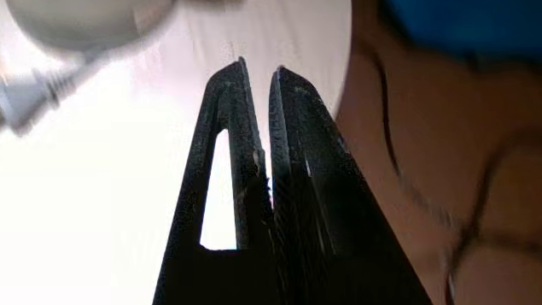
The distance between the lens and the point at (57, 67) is 0.399 m.
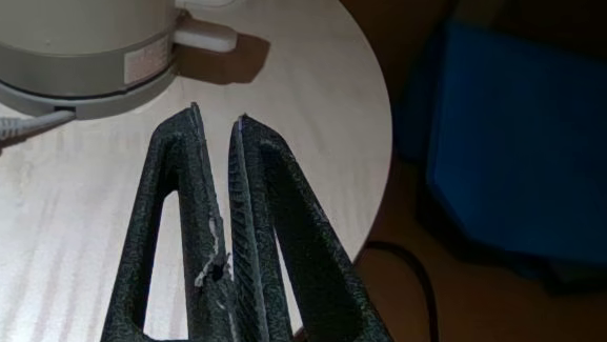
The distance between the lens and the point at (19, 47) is 0.361 m.
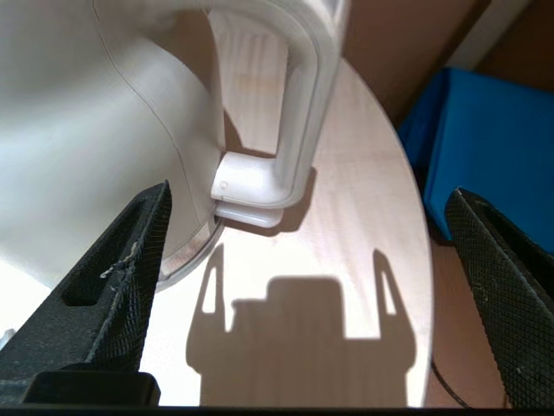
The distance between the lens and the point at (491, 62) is 0.561 m.
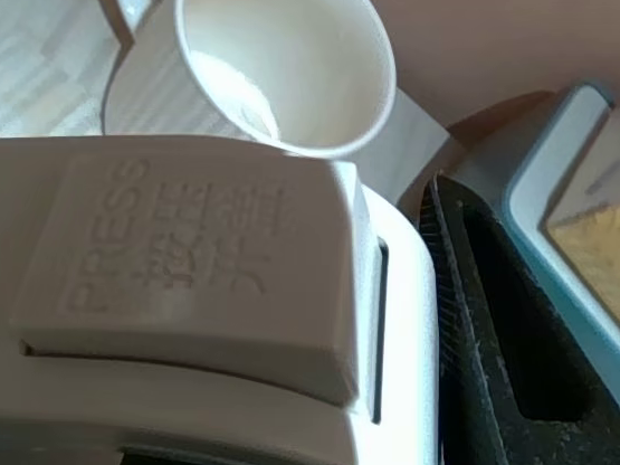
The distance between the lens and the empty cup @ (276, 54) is 0.310 m.
